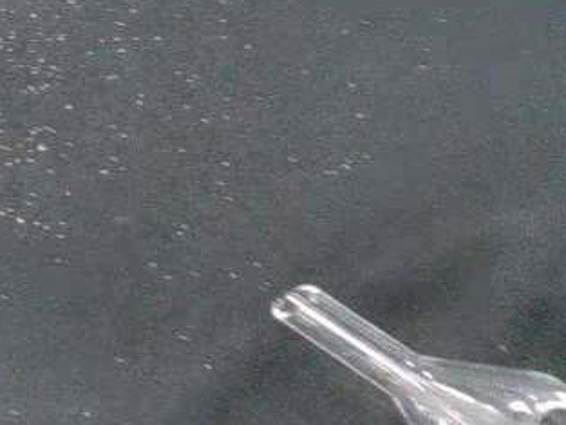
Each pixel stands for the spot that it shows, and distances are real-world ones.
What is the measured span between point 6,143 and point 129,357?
0.086 meters

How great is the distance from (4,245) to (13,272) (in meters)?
0.010

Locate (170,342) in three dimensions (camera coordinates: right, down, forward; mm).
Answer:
(-30, 35, 297)

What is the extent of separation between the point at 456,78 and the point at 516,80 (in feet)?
0.064

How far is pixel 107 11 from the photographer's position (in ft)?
1.237

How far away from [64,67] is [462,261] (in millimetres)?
142

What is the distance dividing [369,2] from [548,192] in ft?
0.317

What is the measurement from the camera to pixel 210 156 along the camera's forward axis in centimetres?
34.0

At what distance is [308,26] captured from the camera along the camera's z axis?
0.381 metres

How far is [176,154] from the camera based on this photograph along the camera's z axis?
339mm

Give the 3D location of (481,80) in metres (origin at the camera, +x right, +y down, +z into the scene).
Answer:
(0.065, -0.044, 0.370)

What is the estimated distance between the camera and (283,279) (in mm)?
312

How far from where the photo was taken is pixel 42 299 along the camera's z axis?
0.302 metres

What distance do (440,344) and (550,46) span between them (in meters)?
0.131

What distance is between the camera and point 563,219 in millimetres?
337

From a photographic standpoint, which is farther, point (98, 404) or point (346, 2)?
point (346, 2)

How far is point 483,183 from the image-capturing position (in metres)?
0.343

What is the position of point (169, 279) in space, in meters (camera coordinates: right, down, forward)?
(-0.032, 0.019, 0.309)

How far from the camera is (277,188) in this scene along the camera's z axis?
0.334 m
